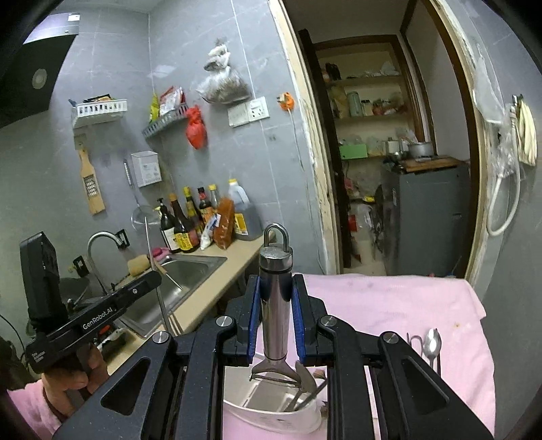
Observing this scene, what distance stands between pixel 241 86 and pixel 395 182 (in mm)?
894

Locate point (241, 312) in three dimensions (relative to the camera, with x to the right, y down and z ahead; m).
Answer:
(-0.015, 0.039, 0.091)

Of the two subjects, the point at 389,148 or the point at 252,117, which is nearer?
the point at 252,117

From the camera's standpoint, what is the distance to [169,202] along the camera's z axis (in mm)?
878

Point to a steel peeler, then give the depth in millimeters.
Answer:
(275,301), 112 millimeters

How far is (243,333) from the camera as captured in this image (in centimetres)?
7.7

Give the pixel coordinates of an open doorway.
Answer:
[389,152]

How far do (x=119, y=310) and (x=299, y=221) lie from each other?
2.455 feet

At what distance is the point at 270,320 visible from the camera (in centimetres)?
11.6

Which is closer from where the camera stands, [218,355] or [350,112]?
[218,355]

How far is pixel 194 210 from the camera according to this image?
2.946ft

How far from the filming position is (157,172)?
844 millimetres

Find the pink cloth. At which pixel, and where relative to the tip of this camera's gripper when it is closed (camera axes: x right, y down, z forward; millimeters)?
(389, 305), offset (242, 123, 236)

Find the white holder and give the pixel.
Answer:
[271,420]

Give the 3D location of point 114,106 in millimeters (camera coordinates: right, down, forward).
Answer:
(-640, -495, 547)

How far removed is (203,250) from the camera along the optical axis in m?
0.842

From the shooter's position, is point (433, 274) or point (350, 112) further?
point (350, 112)

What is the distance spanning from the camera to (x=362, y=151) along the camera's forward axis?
5.205 feet

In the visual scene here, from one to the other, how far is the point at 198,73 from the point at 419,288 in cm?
110.9

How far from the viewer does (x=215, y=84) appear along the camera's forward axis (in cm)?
60.9

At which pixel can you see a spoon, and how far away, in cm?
(432, 345), 23.8 cm

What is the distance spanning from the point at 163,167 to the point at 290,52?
801 mm
